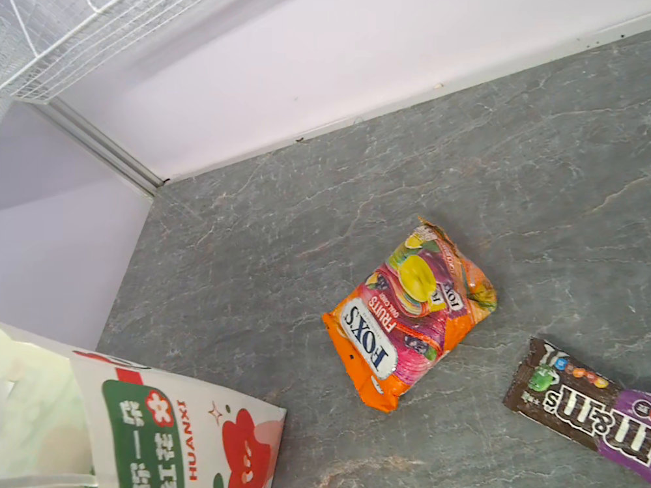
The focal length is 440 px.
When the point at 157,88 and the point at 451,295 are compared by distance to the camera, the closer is the point at 451,295.
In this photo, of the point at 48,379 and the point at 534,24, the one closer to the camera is the point at 48,379.
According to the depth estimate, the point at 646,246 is 356 mm from the camera.
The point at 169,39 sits 631 mm from the camera.
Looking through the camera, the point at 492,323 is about 392 mm away.
